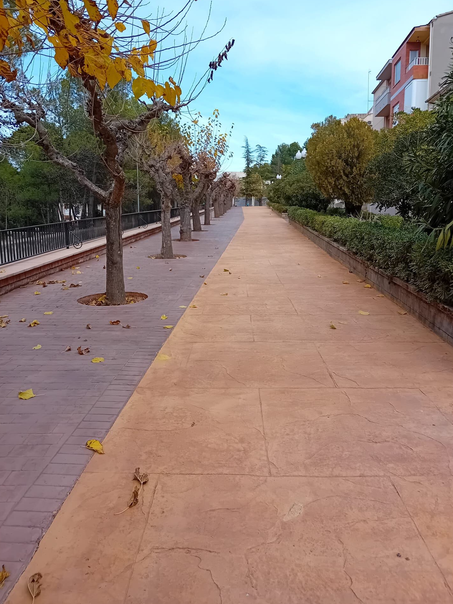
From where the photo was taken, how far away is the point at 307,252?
1617 cm

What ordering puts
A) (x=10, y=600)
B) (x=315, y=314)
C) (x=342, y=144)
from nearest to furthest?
1. (x=10, y=600)
2. (x=315, y=314)
3. (x=342, y=144)

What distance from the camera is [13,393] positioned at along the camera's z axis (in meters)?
4.32

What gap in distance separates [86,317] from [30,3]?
5.10 metres

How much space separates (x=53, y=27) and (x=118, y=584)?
368 cm

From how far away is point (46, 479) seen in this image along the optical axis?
301 centimetres

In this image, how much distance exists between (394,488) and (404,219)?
1150 centimetres

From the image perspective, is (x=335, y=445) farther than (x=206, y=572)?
Yes

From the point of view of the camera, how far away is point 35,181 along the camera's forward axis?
24346 millimetres

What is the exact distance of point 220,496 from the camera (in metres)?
2.82

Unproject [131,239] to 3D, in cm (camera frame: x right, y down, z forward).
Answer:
(-405, -267, 2062)

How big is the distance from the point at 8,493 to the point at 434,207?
6.00m

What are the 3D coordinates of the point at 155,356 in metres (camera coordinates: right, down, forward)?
(-0.79, 0.61, 5.37)

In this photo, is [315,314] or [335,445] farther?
[315,314]

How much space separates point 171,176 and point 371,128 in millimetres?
7744

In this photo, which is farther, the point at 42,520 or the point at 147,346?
the point at 147,346

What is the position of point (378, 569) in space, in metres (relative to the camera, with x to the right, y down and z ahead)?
(0.70, 1.24, 2.25)

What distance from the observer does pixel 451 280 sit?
5.79 meters

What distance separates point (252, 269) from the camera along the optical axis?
12.2 metres

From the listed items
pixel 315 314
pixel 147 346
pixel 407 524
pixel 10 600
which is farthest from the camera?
pixel 315 314

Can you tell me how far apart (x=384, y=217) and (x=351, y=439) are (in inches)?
557

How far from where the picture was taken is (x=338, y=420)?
3.78 meters

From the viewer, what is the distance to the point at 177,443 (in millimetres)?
3462
